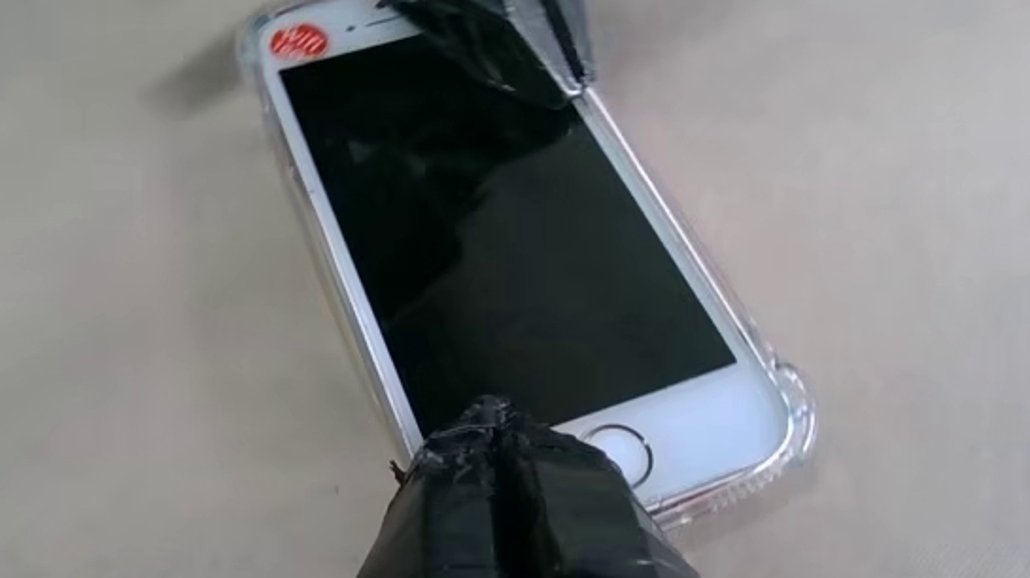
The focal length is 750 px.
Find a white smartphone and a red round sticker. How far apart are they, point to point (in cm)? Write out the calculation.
White smartphone: pixel (482, 195), depth ~ 12.9 cm
Red round sticker: pixel (301, 42), depth ~ 14.6 cm
Gap in the image plane ~ 4.9 cm
Depth gap = 14.6 - 12.9 = 1.7 cm
Distance = sqrt(gap in the image plane**2 + depth gap**2) = sqrt(4.9**2 + 1.7**2) = 5.2 cm
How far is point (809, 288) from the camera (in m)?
0.122
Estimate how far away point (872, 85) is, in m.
0.136
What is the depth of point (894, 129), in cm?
13.2
